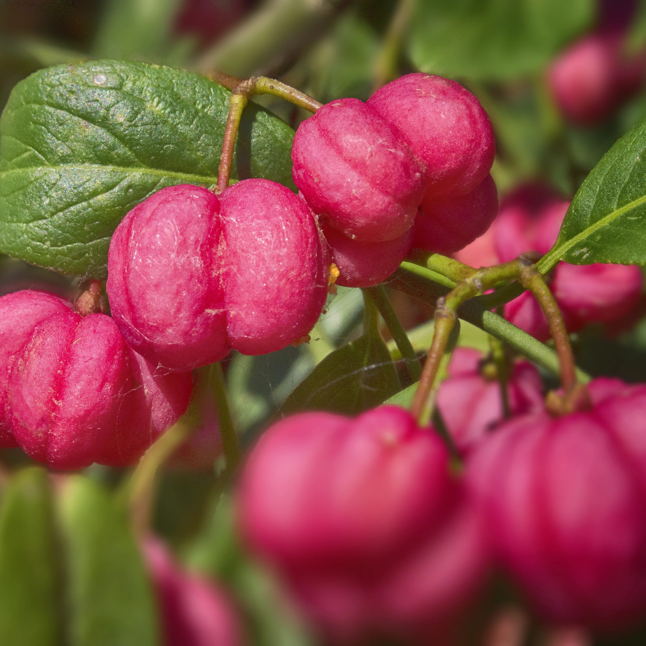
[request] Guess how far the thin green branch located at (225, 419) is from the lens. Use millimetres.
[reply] 81 mm
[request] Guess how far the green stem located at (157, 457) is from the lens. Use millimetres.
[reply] 78 mm
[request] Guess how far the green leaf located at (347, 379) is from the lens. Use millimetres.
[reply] 85 mm
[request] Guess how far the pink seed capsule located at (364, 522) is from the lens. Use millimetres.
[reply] 60 mm
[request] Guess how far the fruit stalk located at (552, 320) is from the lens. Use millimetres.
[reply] 76 mm
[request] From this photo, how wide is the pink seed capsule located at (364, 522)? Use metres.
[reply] 0.013 m
